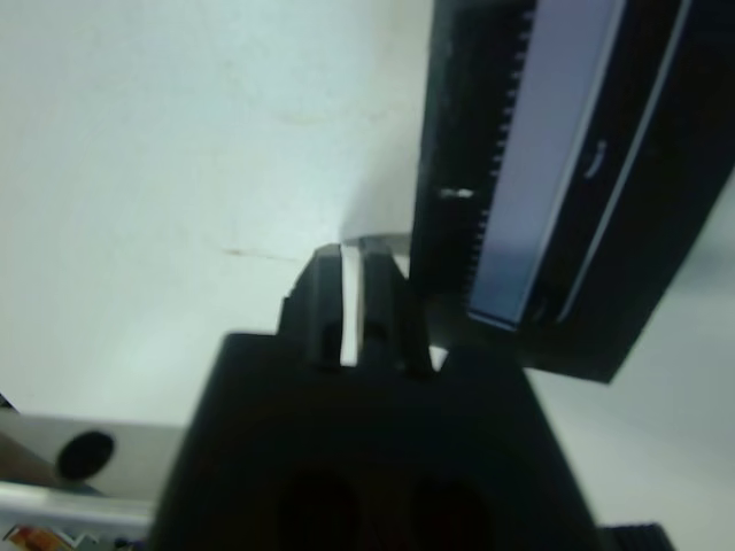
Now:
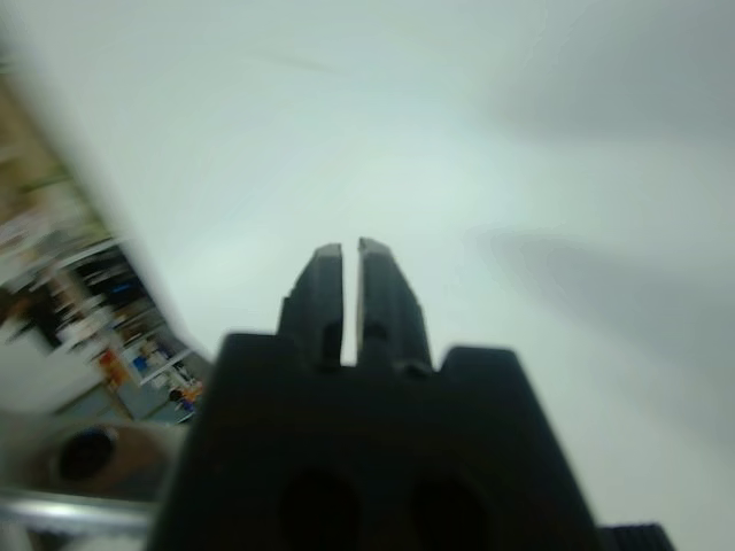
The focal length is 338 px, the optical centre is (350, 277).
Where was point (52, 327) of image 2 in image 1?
out of view
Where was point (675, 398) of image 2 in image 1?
[713, 493]
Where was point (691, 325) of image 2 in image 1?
[722, 440]
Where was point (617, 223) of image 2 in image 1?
[644, 376]
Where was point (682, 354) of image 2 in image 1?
[716, 461]
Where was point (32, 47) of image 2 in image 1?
out of view
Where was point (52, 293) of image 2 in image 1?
out of view
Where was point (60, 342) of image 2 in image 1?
out of view
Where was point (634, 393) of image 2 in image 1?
[676, 498]
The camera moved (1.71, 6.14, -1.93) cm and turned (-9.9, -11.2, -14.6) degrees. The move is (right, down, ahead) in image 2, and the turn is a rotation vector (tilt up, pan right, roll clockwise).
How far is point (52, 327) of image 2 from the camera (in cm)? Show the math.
Match in image 1: out of view, so can't triangulate
Estimated depth: about 282.2 cm
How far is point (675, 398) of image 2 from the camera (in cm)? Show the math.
Match in image 1: (713, 493)
Lens distortion: too large to triangulate
Estimated depth: about 14.6 cm
